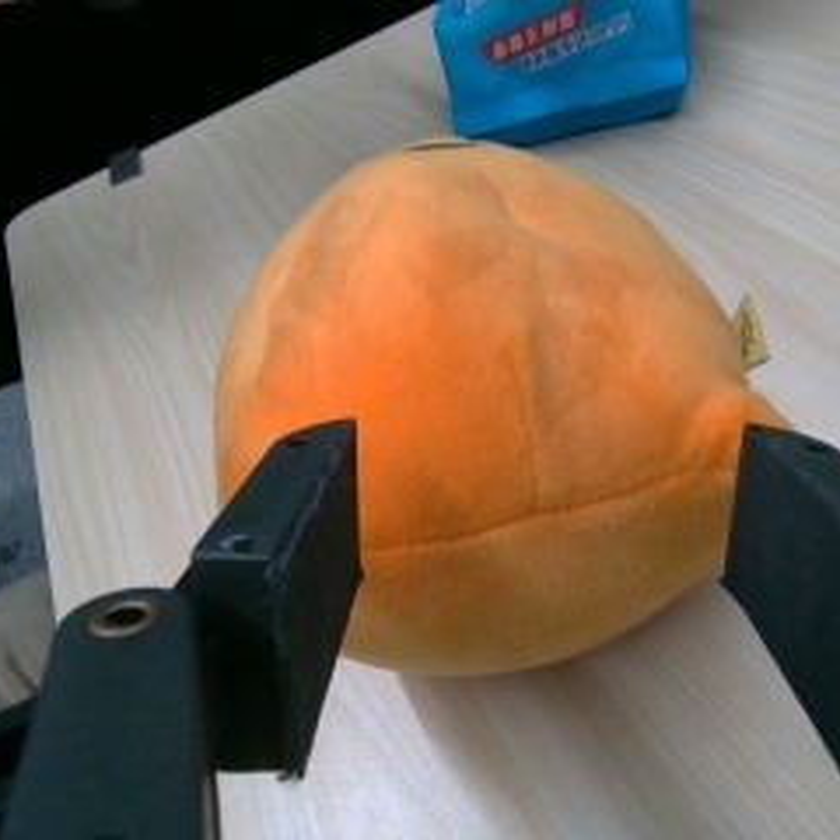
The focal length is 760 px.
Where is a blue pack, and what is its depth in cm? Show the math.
Location: (568, 61)
Edges: (442, 73), (687, 73)
Span in the image = 687 - 442 = 245 px
Real span ~ 11.0 cm
Depth = focal length * real span / span in the image = 760 * 11.0 / 245 = 34.1 cm
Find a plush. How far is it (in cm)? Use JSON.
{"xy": [519, 369], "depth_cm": 11.3}
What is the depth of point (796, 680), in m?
0.085
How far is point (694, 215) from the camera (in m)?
0.304
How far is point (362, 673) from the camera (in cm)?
20.6
